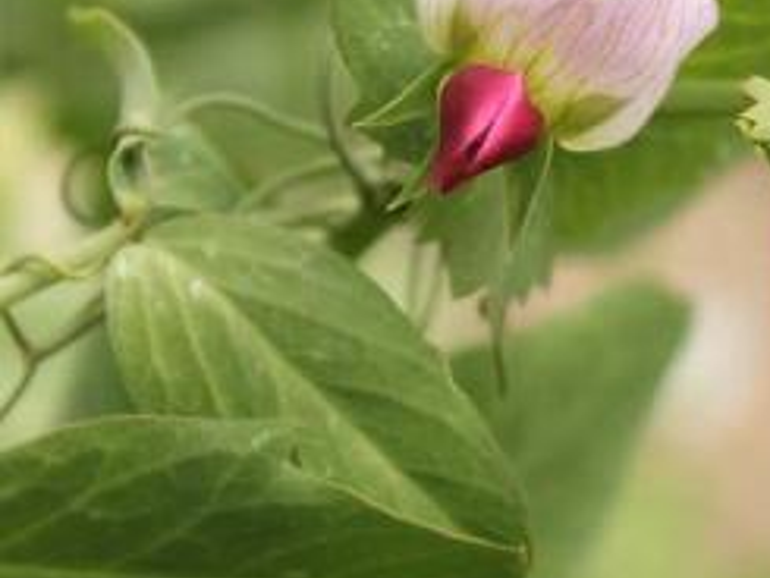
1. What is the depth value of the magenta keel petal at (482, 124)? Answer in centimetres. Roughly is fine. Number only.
32
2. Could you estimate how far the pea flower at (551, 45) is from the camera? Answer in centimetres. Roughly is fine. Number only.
32
